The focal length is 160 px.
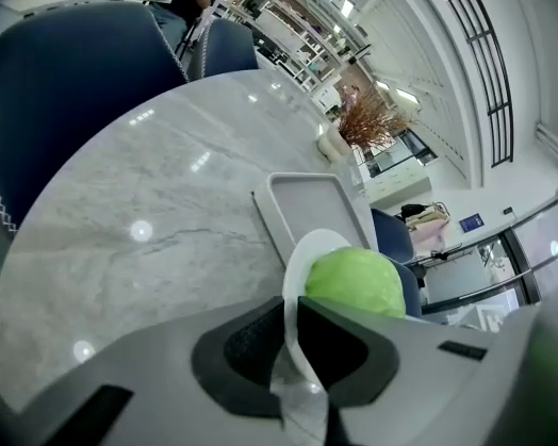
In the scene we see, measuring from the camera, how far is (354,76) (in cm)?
403.8

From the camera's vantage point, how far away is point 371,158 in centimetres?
459.7

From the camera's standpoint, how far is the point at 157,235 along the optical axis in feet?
0.417

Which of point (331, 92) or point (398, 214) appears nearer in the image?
point (398, 214)

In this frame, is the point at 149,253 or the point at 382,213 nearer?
the point at 149,253

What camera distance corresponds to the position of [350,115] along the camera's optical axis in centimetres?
35.1

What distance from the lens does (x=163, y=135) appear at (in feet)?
0.512

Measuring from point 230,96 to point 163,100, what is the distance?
0.148 m

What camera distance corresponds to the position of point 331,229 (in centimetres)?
29.6

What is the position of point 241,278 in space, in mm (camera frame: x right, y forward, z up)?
(-40, 163, -58)

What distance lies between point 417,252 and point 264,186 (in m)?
3.210

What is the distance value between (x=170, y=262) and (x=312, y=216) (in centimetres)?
21.2

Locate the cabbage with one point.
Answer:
[354, 281]

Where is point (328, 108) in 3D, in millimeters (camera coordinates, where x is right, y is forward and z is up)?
(1475, 4158, 3536)

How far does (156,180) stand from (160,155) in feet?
0.106

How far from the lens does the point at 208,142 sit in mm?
198

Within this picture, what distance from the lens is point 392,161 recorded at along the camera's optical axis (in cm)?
421.2
